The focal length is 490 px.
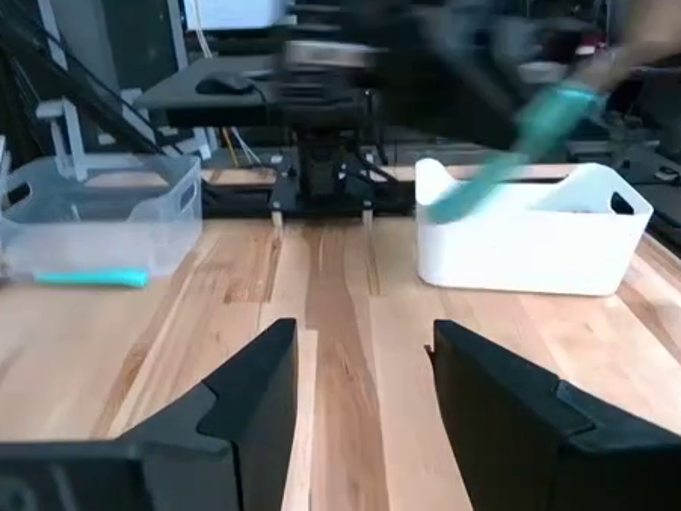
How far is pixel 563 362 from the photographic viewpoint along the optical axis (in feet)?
1.204

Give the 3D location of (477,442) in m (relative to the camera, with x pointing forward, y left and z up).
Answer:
(0.082, -0.023, -0.031)

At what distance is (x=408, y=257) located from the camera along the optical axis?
51.0cm

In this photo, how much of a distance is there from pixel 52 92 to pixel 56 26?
4.576ft

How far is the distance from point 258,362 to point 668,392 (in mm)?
357

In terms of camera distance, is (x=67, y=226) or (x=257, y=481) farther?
(x=67, y=226)

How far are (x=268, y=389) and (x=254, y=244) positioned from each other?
0.477 m

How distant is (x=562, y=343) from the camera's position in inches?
15.14

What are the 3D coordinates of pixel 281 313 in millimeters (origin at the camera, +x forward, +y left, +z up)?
(424, 51, -50)

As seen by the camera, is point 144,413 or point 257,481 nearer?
point 257,481

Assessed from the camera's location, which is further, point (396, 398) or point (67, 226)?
point (67, 226)

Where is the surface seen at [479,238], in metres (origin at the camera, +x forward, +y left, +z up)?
(0.425, -0.119, 0.015)

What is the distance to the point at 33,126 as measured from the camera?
557mm

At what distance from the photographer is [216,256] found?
51.7cm

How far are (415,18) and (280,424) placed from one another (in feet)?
0.679

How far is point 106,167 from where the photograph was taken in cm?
57.4

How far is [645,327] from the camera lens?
402mm

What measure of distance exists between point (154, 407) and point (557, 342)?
303 millimetres

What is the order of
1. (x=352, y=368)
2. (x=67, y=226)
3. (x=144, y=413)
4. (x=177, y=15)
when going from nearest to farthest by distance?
(x=144, y=413)
(x=352, y=368)
(x=67, y=226)
(x=177, y=15)

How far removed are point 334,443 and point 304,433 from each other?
2.1 cm

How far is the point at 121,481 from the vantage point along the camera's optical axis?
0.035m

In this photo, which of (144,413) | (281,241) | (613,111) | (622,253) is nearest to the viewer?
(144,413)

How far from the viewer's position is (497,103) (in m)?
0.219
